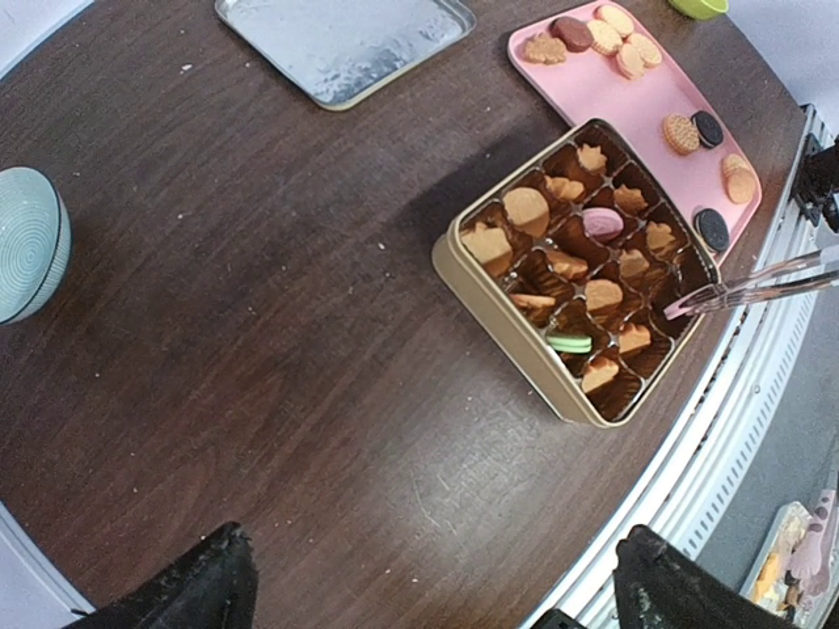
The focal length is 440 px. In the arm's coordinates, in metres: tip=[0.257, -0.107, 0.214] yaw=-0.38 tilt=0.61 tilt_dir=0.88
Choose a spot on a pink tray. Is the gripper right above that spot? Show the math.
Pink tray: pixel (586, 88)
Going straight down, the gripper lands at: (370, 449)
Gap right in the image: about 0.198 m
Gap up in the image: about 0.333 m
Image right, in the arm's axes = (cos(yaw), sin(yaw)) = (cos(-0.38), sin(-0.38)) = (0.929, -0.371)
Image up, in the arm's axes = (-sin(yaw), cos(yaw)) = (0.371, 0.929)
Move = gap right * image right + gap up * image up = 0.198 * (0.929, -0.371) + 0.333 * (0.371, 0.929) = (0.307, 0.236) m
Target = tip + move = (0.257, -0.107) + (0.307, 0.236) = (0.564, 0.129) m
Length of the move = sqrt(0.307^2 + 0.236^2) = 0.387 m
Lined up (within 0.02 m)? 0.387 >= 0.02, so no
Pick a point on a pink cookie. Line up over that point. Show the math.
Pink cookie: pixel (601, 222)
Going straight down, the gripper lands at: (370, 449)
Gap right in the image: about 0.162 m
Gap up in the image: about 0.165 m
Image right, in the arm's axes = (cos(yaw), sin(yaw)) = (cos(-0.38), sin(-0.38)) = (0.929, -0.371)
Image up, in the arm's axes = (-sin(yaw), cos(yaw)) = (0.371, 0.929)
Move = gap right * image right + gap up * image up = 0.162 * (0.929, -0.371) + 0.165 * (0.371, 0.929) = (0.212, 0.093) m
Target = tip + move = (0.257, -0.107) + (0.212, 0.093) = (0.469, -0.014) m
Length of the move = sqrt(0.212^2 + 0.093^2) = 0.232 m
Lined up before the move (within 0.02 m)? 0.232 >= 0.02, so no
